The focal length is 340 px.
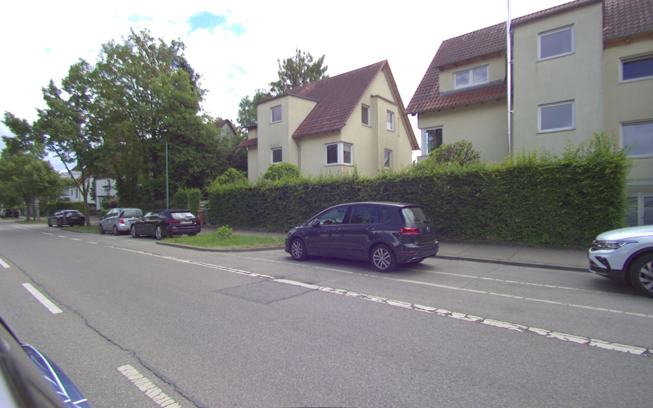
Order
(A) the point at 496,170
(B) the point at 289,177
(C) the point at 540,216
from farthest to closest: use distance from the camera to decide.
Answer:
(B) the point at 289,177 → (A) the point at 496,170 → (C) the point at 540,216

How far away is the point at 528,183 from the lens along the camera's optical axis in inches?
397

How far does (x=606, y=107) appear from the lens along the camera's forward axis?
1253 cm

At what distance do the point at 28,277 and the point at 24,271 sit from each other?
1.18m

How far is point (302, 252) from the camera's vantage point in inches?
359

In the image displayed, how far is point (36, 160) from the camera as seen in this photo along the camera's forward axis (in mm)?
40036

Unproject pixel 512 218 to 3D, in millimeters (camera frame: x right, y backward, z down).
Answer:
(5895, -10471, 456)

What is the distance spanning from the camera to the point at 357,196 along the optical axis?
14.1 metres

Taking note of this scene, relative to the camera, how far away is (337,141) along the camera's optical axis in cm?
2097

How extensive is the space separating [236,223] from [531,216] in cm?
1465

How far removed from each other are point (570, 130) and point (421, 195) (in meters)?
6.23

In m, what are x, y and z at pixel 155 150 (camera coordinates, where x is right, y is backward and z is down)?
(-13.55, -27.65, -4.16)

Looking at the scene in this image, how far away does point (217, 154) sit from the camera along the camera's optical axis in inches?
1140

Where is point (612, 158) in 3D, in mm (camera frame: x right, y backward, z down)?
(7586, -8837, -1113)

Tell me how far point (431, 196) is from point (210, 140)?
21489 millimetres

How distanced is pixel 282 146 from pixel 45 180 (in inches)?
1339

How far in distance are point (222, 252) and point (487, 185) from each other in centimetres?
897

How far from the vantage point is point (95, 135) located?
2557 cm

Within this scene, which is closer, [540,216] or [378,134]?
[540,216]

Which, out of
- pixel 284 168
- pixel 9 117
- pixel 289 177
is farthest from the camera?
pixel 9 117

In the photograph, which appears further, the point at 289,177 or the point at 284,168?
the point at 284,168

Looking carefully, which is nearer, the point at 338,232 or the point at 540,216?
the point at 338,232

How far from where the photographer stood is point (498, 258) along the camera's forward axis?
8.74 m
